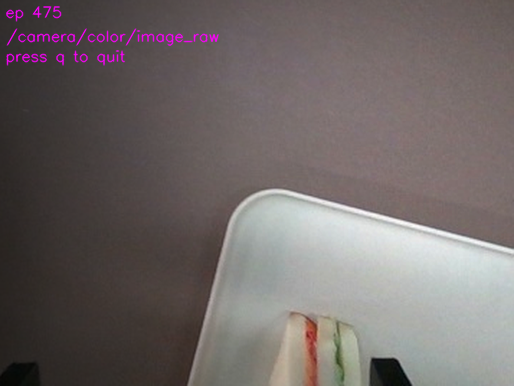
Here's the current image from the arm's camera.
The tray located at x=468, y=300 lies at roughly 15 in from the camera.
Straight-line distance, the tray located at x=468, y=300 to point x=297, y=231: 5 in.
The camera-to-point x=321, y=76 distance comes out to 15 in.
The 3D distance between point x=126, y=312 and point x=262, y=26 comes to 9 in.
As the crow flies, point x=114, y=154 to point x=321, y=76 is 6 in.
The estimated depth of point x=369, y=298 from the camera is 15 in.
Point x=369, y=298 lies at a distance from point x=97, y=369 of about 8 in.
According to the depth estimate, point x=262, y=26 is 15 in from the camera.
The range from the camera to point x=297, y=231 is 15 in.
